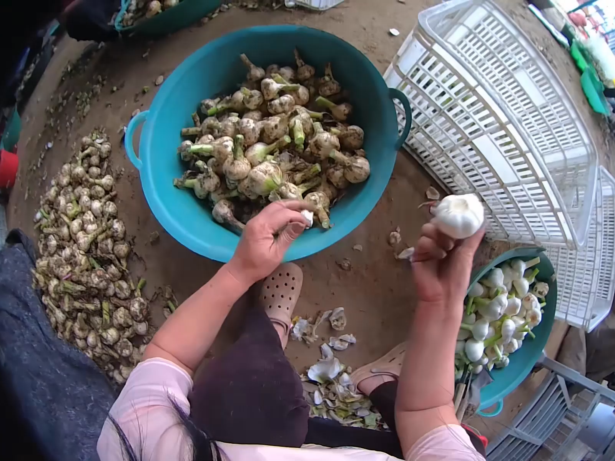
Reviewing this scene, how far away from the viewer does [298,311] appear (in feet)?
1.982

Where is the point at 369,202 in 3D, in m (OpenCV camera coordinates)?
(0.113, -0.053, 0.427)

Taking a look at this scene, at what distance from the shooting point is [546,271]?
449 millimetres

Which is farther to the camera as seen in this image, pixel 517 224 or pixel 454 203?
pixel 517 224

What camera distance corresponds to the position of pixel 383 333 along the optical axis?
622 mm

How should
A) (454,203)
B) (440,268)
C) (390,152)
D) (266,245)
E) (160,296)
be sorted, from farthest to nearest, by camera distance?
(160,296)
(390,152)
(266,245)
(440,268)
(454,203)

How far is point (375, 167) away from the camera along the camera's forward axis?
1.469ft

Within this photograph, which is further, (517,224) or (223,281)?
(517,224)

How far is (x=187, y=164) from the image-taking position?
20.55 inches

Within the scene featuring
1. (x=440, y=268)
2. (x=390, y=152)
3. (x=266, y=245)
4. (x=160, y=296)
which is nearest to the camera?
(x=440, y=268)

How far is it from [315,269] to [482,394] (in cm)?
83.2

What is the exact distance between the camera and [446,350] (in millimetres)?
239

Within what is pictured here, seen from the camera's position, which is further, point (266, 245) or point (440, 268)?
point (266, 245)

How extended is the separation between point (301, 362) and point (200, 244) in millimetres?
428

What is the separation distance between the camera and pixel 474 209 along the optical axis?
206 millimetres

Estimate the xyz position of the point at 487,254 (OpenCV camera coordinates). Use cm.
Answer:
(59.0, 7.9, 62.2)

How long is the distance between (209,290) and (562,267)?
3.590ft

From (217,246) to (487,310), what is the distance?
2.199ft

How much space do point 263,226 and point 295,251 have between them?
0.432 feet

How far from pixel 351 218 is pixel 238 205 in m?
0.266

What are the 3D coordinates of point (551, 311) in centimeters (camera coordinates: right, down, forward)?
(85.3, 29.2, 46.5)

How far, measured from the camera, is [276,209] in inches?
12.43

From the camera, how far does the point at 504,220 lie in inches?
18.66
